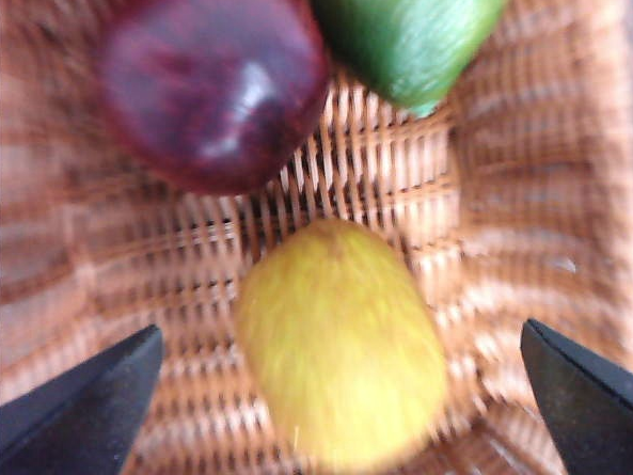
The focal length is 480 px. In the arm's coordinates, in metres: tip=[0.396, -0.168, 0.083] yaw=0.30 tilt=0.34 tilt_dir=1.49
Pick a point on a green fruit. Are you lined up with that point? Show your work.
Green fruit: at (412, 21)
Spot straight below the gripper: (346, 333)
Offset right in the image ≈ 0.017 m
Offset up in the image ≈ 0.078 m
Image right, in the arm's axes = (cos(yaw), sin(yaw)) = (cos(0.30), sin(0.30)) = (0.955, 0.296)
Image up, in the arm's axes = (-sin(yaw), cos(yaw)) = (-0.296, 0.955)
Move = offset right × image right + offset up × image up = 0.017 × (0.955, 0.296) + 0.078 × (-0.296, 0.955) = (-0.007, 0.080) m
Goal = tip + move = (0.396, -0.168) + (-0.007, 0.080) = (0.389, -0.088) m
Distance to move = √((-0.007)² + 0.080²) = 0.080 m
Lined up (within 0.02 m)? 0.080 ≥ 0.02, so no
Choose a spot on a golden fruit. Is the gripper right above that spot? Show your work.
Golden fruit: at (341, 342)
Spot straight below the gripper: (346, 333)
Offset right in the image ≈ -0.002 m
Offset up in the image ≈ -0.002 m
Image right, in the arm's axes = (cos(yaw), sin(yaw)) = (cos(0.30), sin(0.30)) = (0.955, 0.296)
Image up, in the arm's axes = (-sin(yaw), cos(yaw)) = (-0.296, 0.955)
Move = offset right × image right + offset up × image up = -0.002 × (0.955, 0.296) + (-0.002) × (-0.296, 0.955) = (-0.001, -0.003) m
Goal = tip + move = (0.396, -0.168) + (-0.001, -0.003) = (0.395, -0.171) m
Distance to move = √((-0.001)² + (-0.003)²) = 0.003 m
Lined up (within 0.02 m)? 0.003 < 0.02, so yes
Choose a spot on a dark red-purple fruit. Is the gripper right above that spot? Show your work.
Dark red-purple fruit: at (212, 75)
Spot straight below the gripper: (346, 333)
Offset right in the image ≈ -0.031 m
Offset up in the image ≈ 0.062 m
Image right, in the arm's axes = (cos(yaw), sin(yaw)) = (cos(0.30), sin(0.30)) = (0.955, 0.296)
Image up, in the arm's axes = (-sin(yaw), cos(yaw)) = (-0.296, 0.955)
Move = offset right × image right + offset up × image up = -0.031 × (0.955, 0.296) + 0.062 × (-0.296, 0.955) = (-0.048, 0.050) m
Goal = tip + move = (0.396, -0.168) + (-0.048, 0.050) = (0.348, -0.118) m
Distance to move = √((-0.048)² + 0.050²) = 0.069 m
Lined up (within 0.02 m)? 0.069 ≥ 0.02, so no
